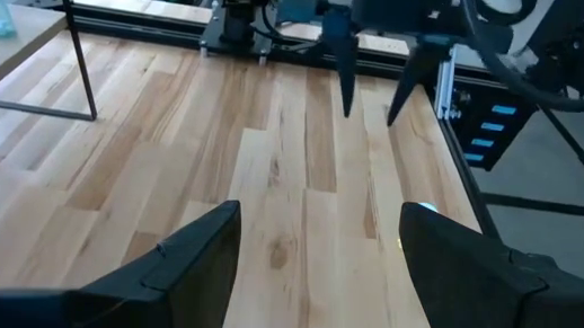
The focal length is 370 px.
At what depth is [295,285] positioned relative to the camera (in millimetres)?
371

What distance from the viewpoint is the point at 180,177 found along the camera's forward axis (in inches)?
17.58

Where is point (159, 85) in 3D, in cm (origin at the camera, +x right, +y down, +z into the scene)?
(-20.8, -12.5, 57.3)

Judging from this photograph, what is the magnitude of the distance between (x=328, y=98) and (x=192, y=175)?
275 millimetres

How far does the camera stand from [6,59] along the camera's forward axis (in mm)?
321

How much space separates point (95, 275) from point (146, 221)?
0.072m

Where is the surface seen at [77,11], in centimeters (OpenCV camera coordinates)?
(-39.9, -28.3, 66.9)

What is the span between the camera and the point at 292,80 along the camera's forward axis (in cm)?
63.7

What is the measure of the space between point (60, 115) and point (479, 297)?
1.825ft

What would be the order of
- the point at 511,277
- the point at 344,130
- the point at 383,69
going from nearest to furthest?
the point at 511,277, the point at 344,130, the point at 383,69

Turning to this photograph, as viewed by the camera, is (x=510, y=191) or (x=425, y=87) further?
(x=510, y=191)

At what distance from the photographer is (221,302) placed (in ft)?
0.288

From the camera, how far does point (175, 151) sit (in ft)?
1.562

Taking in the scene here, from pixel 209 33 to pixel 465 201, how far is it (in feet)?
1.689

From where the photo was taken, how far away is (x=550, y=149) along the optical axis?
2.111m

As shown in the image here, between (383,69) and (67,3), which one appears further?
(383,69)

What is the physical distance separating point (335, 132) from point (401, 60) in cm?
26.8

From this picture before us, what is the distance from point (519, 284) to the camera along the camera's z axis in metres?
0.061

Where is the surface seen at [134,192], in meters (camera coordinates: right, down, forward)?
(-0.181, 0.032, 0.421)

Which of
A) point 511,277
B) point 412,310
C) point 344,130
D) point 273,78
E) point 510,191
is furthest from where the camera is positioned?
point 510,191

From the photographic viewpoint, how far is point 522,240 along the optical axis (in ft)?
5.164

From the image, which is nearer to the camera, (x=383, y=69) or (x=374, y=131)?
(x=374, y=131)

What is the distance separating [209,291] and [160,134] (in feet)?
1.481
